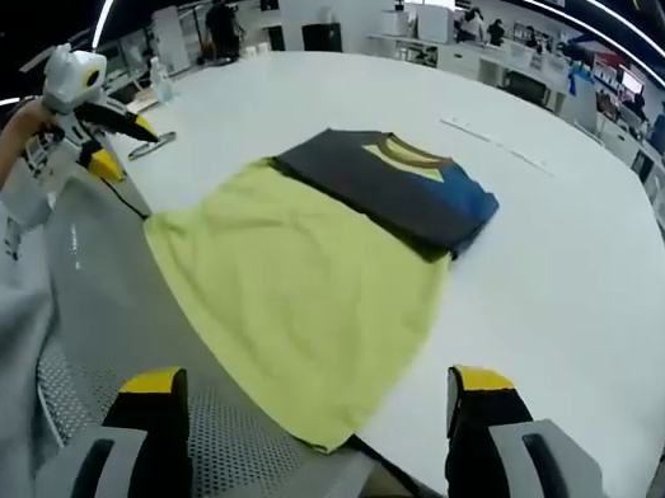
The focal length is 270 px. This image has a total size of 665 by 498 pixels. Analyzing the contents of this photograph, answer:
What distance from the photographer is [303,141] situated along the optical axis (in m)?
0.470

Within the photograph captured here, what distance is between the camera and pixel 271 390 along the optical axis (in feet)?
0.636

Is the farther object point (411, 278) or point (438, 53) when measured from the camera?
point (438, 53)

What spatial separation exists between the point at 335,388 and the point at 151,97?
4.983ft

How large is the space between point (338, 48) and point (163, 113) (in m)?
2.271

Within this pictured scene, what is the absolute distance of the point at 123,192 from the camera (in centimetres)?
42.1

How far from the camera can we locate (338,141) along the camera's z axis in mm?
454

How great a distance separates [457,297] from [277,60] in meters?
1.386

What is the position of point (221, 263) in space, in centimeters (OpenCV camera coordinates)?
(-12.7, 1.7, 29.1)

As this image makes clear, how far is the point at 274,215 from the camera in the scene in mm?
336

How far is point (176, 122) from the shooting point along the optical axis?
64.2cm

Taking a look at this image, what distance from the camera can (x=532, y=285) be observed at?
25.2 centimetres

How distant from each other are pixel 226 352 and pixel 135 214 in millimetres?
319

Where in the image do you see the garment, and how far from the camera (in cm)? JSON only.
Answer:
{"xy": [390, 184], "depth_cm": 36.4}

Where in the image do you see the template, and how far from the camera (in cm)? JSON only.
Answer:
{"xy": [295, 299], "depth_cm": 25.8}

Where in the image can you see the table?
(549,267)

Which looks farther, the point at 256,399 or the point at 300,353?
the point at 300,353

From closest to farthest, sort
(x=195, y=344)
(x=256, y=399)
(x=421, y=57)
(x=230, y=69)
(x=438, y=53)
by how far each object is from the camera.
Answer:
1. (x=256, y=399)
2. (x=195, y=344)
3. (x=230, y=69)
4. (x=438, y=53)
5. (x=421, y=57)

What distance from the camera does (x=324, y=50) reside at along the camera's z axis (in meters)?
2.191

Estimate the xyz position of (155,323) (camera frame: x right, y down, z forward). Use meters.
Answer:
(-0.185, 0.078, 0.231)
